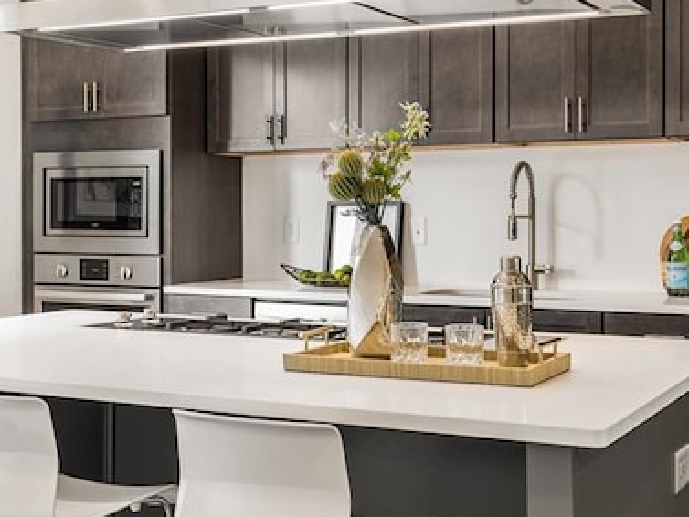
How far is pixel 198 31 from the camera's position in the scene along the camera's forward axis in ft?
11.1

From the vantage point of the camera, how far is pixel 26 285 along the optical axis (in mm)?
5494

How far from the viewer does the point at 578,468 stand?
6.65ft

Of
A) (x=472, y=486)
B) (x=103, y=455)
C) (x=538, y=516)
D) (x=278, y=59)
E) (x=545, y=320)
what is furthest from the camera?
(x=278, y=59)

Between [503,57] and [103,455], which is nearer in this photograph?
[103,455]

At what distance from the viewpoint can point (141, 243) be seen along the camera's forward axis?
16.8 feet

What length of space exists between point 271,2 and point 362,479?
120cm

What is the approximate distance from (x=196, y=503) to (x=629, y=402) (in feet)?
2.74

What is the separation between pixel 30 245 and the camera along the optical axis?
5.44m

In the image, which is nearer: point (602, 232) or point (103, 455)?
point (103, 455)

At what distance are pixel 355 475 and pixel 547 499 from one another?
817 millimetres

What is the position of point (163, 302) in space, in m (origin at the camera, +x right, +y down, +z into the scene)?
(-0.80, 0.19, 5.06)

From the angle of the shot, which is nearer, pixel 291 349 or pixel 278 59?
pixel 291 349

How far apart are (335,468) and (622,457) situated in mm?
604

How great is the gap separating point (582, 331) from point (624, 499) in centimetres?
195

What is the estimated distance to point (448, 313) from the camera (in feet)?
14.5

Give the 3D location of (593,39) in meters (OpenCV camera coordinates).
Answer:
(0.96, -0.85, 4.43)

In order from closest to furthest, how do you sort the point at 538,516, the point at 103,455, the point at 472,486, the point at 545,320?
the point at 538,516
the point at 472,486
the point at 103,455
the point at 545,320

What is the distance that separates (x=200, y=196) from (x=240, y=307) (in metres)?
0.68

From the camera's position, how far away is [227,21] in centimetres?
322

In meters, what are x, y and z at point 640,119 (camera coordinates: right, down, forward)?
(1.13, -0.53, 4.37)

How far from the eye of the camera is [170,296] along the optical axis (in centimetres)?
503

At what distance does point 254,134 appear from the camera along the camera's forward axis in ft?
17.0
